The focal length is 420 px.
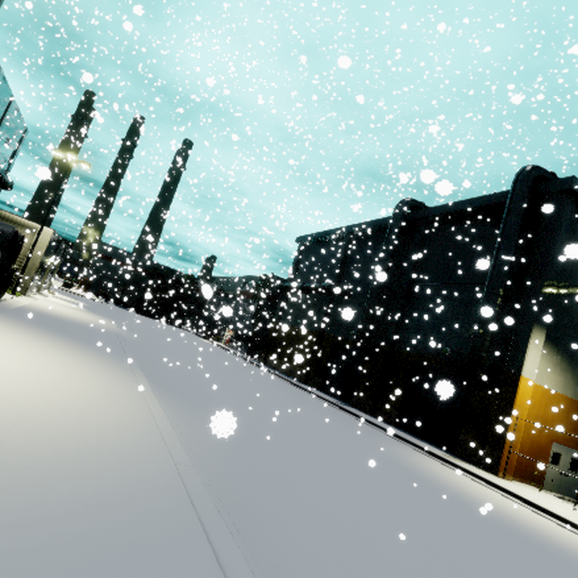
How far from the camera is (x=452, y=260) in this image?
29.5 meters

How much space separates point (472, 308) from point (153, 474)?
959 inches

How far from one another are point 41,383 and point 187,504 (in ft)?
16.1

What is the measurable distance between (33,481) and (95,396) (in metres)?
4.63

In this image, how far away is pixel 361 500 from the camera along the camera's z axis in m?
9.93

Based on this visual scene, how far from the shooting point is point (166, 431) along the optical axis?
8.42 meters

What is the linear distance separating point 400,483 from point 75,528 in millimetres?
11178

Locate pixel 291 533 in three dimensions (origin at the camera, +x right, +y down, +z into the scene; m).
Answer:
(0.00, 3.74, 6.69)

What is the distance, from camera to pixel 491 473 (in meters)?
21.8

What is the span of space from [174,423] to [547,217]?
2270cm

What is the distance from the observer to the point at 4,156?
38563 millimetres

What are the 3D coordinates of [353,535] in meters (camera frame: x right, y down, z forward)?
(1.07, 4.24, 7.64)

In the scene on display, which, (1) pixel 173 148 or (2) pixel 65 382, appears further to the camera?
(1) pixel 173 148

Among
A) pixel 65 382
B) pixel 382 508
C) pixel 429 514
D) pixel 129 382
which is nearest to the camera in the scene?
pixel 65 382

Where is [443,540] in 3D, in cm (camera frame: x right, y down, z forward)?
(313, 518, 932)

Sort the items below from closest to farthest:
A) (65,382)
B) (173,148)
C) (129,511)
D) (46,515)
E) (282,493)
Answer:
(46,515) < (129,511) < (282,493) < (65,382) < (173,148)

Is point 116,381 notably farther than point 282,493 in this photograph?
Yes

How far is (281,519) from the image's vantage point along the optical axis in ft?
23.3

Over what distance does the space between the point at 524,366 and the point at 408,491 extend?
12.8 meters

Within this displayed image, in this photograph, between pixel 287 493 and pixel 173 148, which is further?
pixel 173 148

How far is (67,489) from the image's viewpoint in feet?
15.7

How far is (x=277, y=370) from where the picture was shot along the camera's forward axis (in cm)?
4497

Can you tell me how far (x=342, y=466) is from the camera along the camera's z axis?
41.5ft
